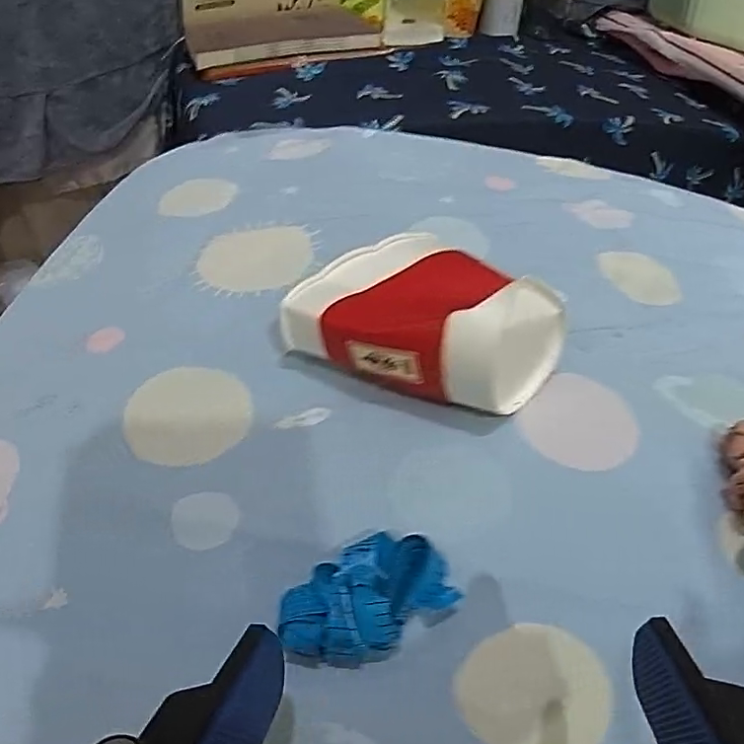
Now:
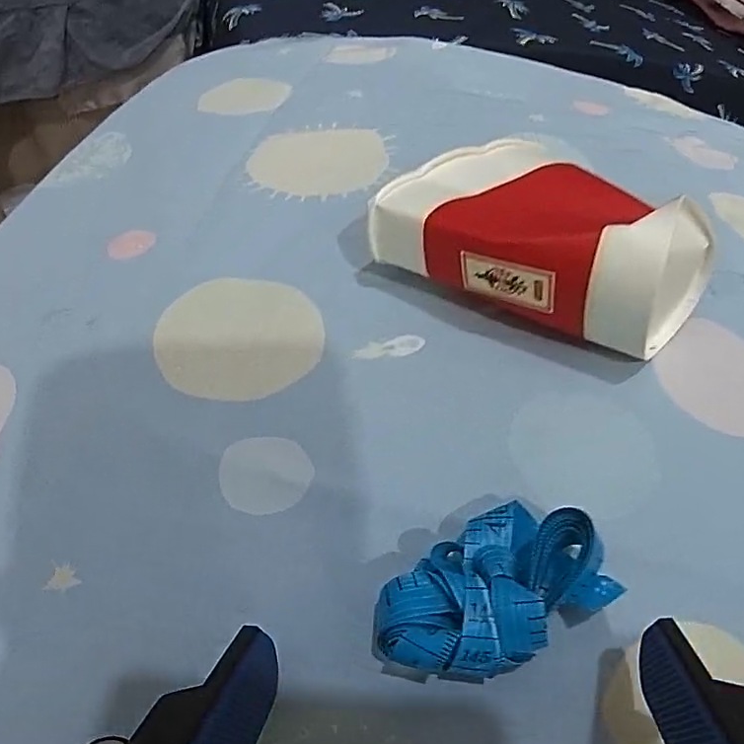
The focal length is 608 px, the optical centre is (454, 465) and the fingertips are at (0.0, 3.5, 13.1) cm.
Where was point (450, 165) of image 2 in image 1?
[348, 264]
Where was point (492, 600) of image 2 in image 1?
[351, 602]
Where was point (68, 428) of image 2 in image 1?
[61, 490]
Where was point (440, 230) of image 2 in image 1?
[331, 325]
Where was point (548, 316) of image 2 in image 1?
[420, 386]
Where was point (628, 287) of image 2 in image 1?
[471, 360]
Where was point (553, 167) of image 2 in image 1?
[436, 255]
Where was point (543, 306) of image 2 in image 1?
[414, 379]
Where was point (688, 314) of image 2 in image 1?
[549, 371]
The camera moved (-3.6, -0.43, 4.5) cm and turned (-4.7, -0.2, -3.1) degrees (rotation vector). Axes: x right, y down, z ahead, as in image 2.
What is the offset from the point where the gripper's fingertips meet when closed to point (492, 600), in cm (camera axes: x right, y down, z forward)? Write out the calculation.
Match in image 1: (351, 602)
Lens distortion: small
Corrected for the turn = (351, 602) rotated by (4.7, 0.2, 3.1) degrees = (349, 545)
Shift in x = 349 - 492 = -143 px
Pixels from centre = 349 - 454 = -105 px
Depth = (focal length * move right - pixels from centre * move ahead) / shift = (608 * (-3.6) - (-105) * 4.5) / (-143) = (-2188.8 - (-472.5)) / (-143) = -1716.3 / (-143) = 12.0 cm
Right of the camera = (x - centre x) * depth / focal length = (492 - 454) * 12.0 / 608 = 0.8 cm
Down from the camera = (y - centre y) * depth / focal length = (600 - 465) * 12.0 / 608 = 2.7 cm
Offset = (right, down, depth) - fingertips = (0.8, 2.7, 12.0) - (0.0, 3.5, 13.1) = (0.8, -0.8, -1.1) cm
Is that point where the fingertips would close? maybe
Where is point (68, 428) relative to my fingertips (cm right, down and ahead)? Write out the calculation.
Match in image 1: (61, 490)
Lens distortion: too large to triangulate
Depth by eye ~ 14.7 cm
Right of the camera ~ -10.9 cm
Down from the camera ~ -1.0 cm
Offset = (right, down, depth) - fingertips = (-10.9, -1.0, 14.7) - (0.0, 3.5, 13.1) = (-10.9, -4.5, 1.6) cm
Is that point where the fingertips would close? no
